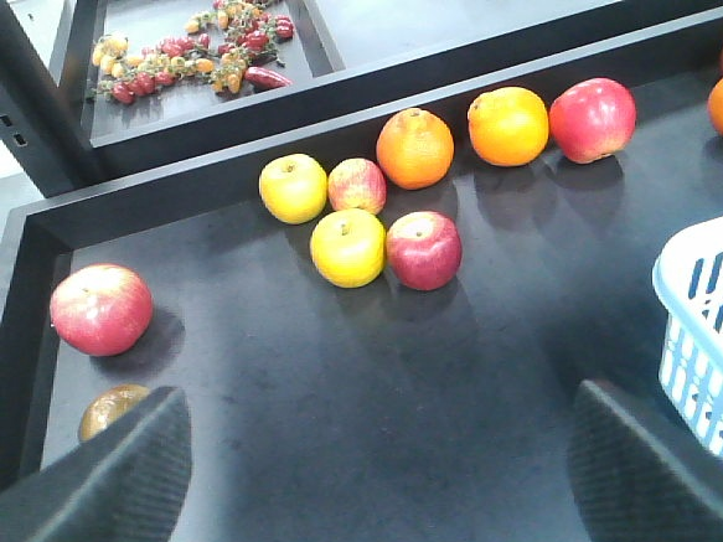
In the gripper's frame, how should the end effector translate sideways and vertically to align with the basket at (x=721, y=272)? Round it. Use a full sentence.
The in-plane displacement from the gripper axis to the basket at (x=721, y=272) amounts to 0.26m to the right and 0.10m down.
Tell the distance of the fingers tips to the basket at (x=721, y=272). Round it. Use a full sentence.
The Euclidean distance from the gripper fingertips to the basket at (x=721, y=272) is 0.44m.
